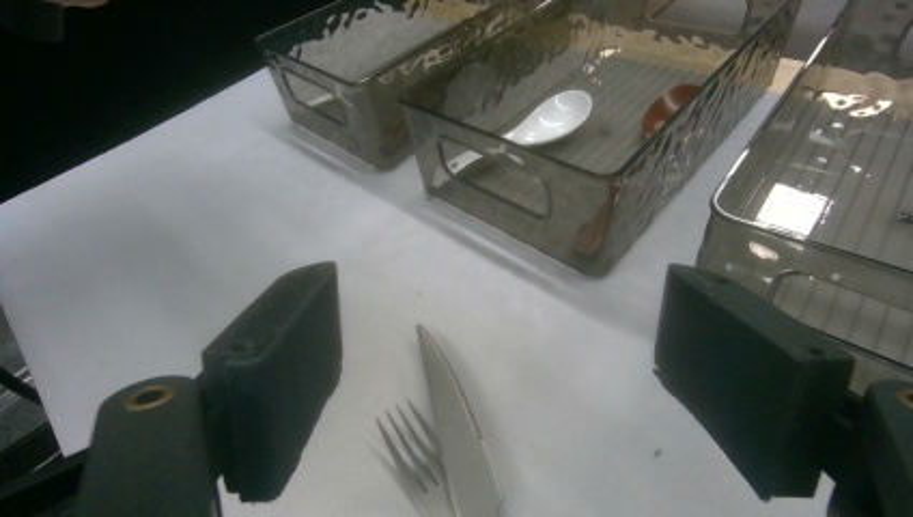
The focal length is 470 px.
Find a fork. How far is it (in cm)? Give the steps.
Position in the image: (423, 479)
Opposite edges: (399, 471), (438, 455)
Span in pixels = √((438 - 399)² + (471 - 455)²) = 42 px
Actual span ≈ 2.0 cm
Distance = focal length × actual span / span in pixels = 470 × 2.0 / 42 = 22.4 cm
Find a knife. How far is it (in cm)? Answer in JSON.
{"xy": [474, 490], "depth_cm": 19.3}
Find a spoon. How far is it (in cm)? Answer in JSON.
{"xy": [558, 115], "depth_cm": 35.2}
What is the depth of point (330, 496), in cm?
21.4
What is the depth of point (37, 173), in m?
0.503
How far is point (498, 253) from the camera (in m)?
0.298
